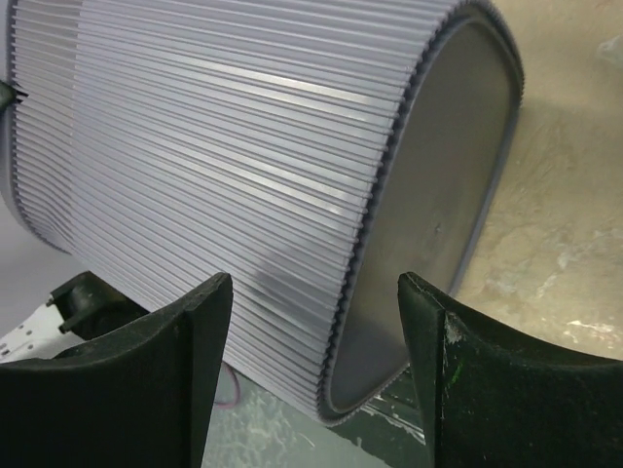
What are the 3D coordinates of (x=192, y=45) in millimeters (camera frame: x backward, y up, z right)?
(-170, 87, -57)

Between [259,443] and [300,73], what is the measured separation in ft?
1.597

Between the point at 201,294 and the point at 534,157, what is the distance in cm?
25.1

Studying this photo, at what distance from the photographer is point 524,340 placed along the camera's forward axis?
0.080 meters

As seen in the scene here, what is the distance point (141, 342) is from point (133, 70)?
163 mm

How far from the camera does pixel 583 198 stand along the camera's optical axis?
0.251 metres

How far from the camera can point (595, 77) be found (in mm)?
239

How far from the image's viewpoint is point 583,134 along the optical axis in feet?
0.808

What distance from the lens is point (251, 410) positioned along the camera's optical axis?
19.64 inches

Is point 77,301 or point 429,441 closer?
point 429,441

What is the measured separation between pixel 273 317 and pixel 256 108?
0.085 m

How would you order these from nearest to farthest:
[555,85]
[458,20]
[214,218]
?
[458,20]
[214,218]
[555,85]

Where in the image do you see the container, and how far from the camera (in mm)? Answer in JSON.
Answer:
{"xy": [225, 128], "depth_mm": 161}

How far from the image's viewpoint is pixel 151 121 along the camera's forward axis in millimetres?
186

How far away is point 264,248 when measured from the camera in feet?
0.510

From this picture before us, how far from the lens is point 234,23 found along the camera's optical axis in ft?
0.524

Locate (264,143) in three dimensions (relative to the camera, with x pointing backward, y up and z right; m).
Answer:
(-0.152, 0.038, -0.021)

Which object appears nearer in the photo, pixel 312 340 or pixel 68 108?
pixel 312 340
